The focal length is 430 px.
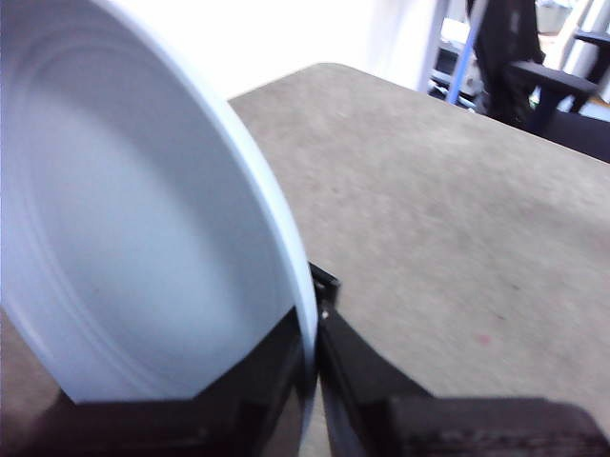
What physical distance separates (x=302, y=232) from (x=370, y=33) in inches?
28.43

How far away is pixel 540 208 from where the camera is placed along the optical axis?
59.8 centimetres

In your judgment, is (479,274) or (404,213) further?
(404,213)

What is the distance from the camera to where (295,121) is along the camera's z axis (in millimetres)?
731

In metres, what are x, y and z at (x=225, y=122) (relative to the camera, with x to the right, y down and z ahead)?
(-0.019, -0.023, 0.093)

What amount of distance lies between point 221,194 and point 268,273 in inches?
1.11

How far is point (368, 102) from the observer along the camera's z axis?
0.808m

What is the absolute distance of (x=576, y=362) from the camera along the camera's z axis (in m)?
0.414

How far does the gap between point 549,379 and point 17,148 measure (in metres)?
0.436

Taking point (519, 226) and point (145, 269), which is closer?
point (145, 269)

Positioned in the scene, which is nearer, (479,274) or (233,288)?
(233,288)

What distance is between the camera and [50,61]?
13.9 cm

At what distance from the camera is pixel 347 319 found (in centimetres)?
43.1

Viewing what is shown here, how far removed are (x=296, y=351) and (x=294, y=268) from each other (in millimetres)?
20

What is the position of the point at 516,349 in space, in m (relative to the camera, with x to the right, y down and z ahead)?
(0.196, 0.116, 0.419)

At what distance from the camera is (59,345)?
19.4 cm

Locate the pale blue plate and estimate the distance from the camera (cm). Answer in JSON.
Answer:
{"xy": [134, 239], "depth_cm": 16.0}

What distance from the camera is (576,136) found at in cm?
149.9
